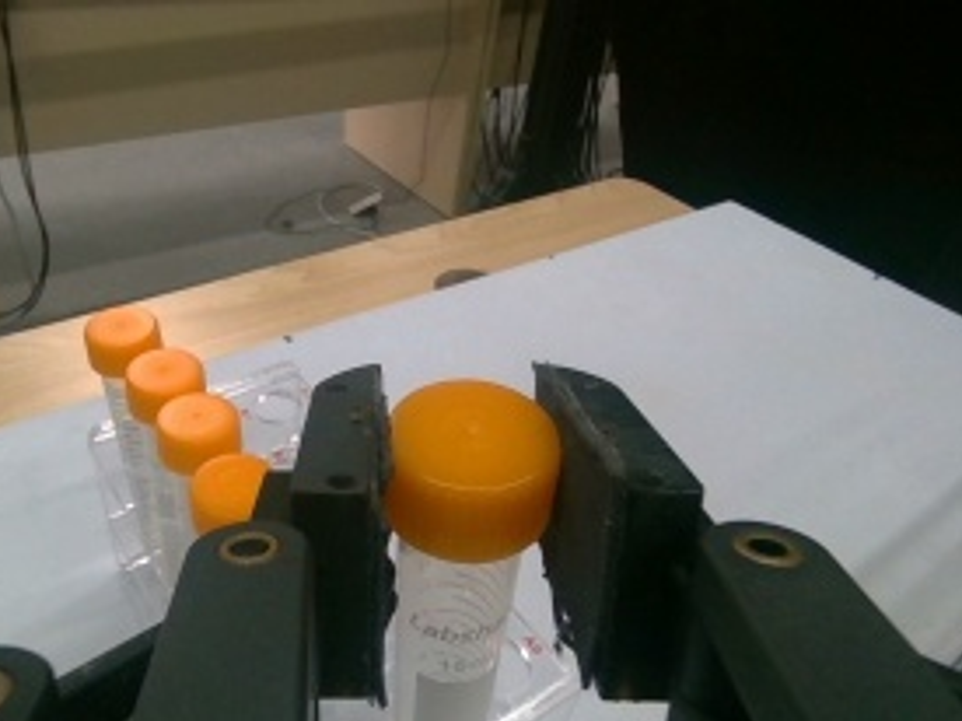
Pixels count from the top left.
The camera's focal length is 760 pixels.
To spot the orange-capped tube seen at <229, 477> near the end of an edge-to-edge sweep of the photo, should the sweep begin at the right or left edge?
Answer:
right
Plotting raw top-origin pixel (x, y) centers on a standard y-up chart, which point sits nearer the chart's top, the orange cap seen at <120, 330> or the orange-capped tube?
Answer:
the orange-capped tube
